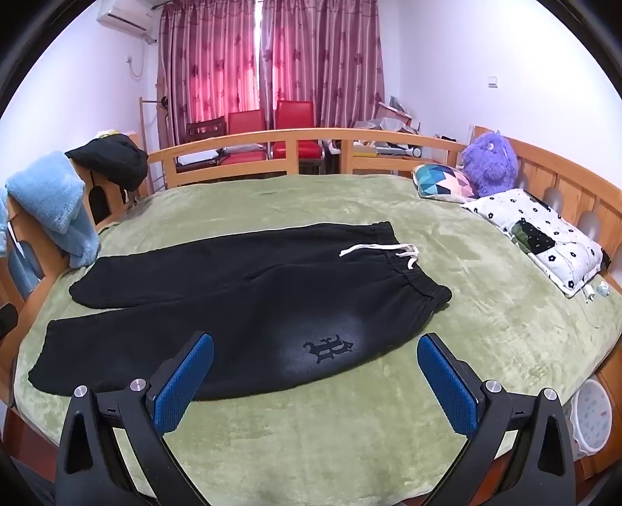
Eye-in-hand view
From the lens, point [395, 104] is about 1826 mm away.
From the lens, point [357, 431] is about 239 mm away.
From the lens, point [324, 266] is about 471 mm away.
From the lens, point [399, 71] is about 1868 mm away.
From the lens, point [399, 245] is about 553 mm away.
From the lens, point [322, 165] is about 1802 mm away.
